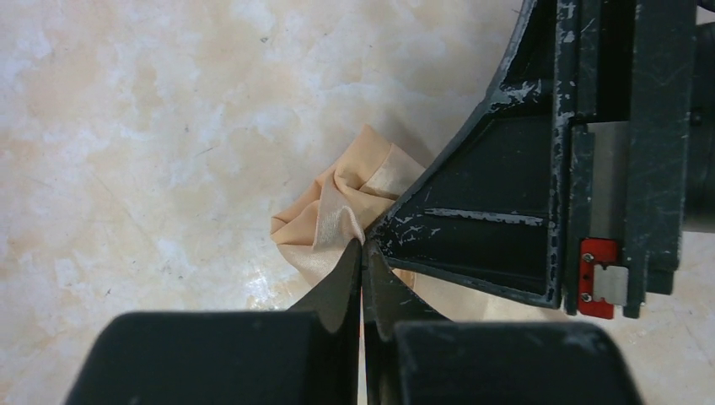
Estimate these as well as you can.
In the left-right direction, how far is the cloth at pixel 361,185 from the fingers in centimeters?
0.1 cm to the left
How far must I push the gripper forward so the fingertips line up with the cloth at pixel 361,185 in centimeters?
2.7 cm
